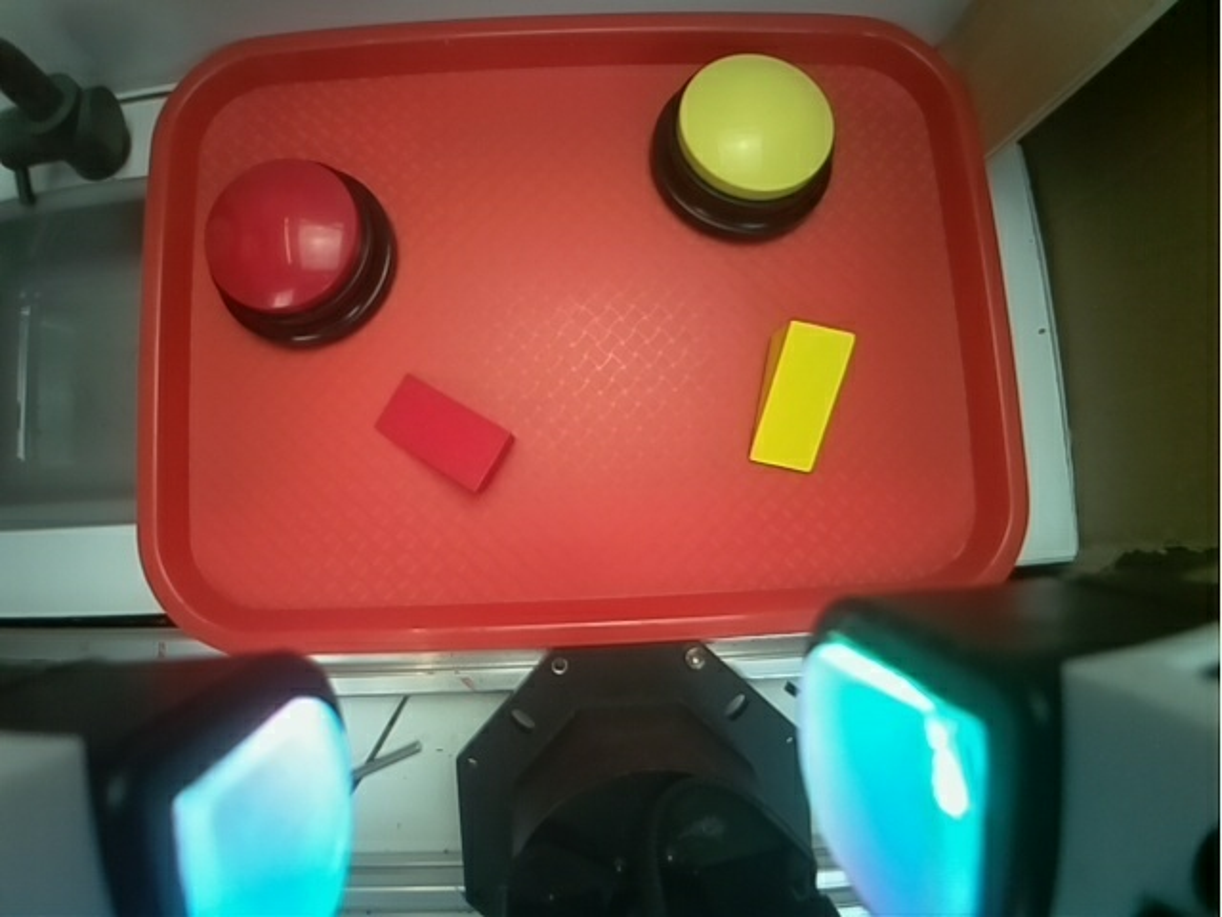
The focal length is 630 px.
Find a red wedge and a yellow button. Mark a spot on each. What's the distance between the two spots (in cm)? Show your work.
Red wedge: at (443, 432), depth ≈ 31.2 cm
Yellow button: at (749, 128), depth ≈ 30.5 cm
Difference across the image ≈ 21.4 cm
Depth difference = 31.2 − 30.5 = 0.7 cm
Straight-line distance = √(difference across the image² + depth difference²) = √(21.4² + 0.7²) = 21.4 cm
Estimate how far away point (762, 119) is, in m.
0.305
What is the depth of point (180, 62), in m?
0.335
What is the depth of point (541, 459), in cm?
32.4
